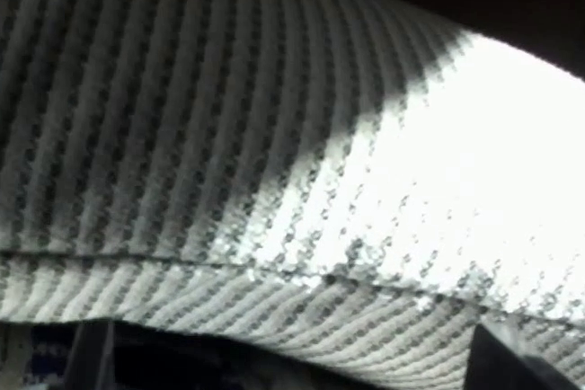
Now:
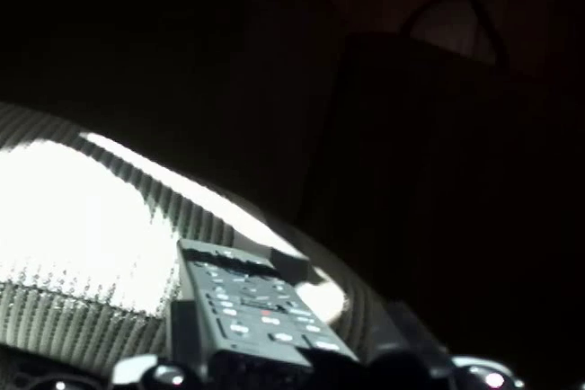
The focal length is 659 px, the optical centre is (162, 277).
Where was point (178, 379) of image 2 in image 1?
on the gripper
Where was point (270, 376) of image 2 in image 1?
moved
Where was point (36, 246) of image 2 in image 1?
[582, 245]
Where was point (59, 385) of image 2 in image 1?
on the gripper
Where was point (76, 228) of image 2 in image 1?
out of view
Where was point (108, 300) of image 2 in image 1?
out of view
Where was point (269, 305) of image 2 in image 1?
out of view
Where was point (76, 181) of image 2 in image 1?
out of view
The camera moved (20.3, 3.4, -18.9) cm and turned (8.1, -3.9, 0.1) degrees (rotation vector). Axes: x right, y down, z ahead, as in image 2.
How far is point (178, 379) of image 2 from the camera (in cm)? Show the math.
Match in image 1: it moves with the camera, so can't triangulate
Estimated depth ≈ 12.4 cm
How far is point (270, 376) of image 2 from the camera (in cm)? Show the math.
Match in image 1: it moved, so can't triangulate
Estimated depth ≈ 16.0 cm
